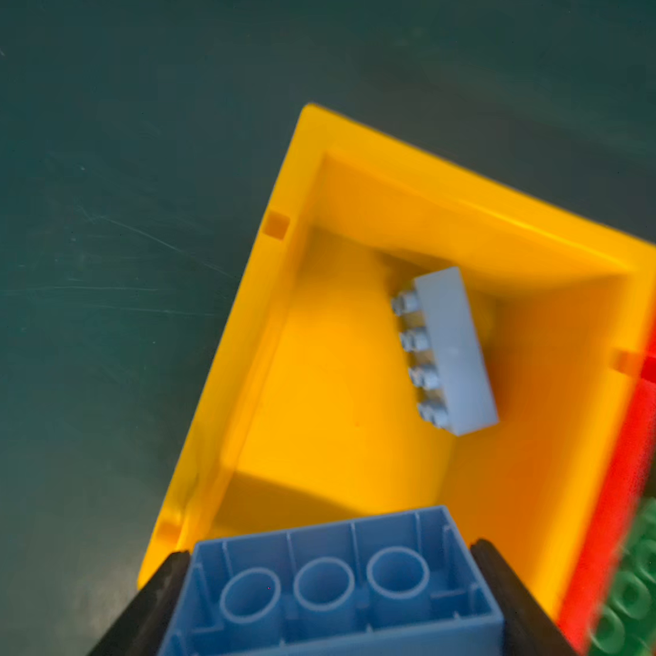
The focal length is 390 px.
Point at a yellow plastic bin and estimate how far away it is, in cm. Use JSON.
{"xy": [313, 444], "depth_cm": 19.4}
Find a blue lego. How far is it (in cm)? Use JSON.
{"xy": [430, 307], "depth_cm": 16.2}
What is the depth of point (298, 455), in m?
0.19
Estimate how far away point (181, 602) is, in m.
0.07
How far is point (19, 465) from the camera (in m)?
0.19
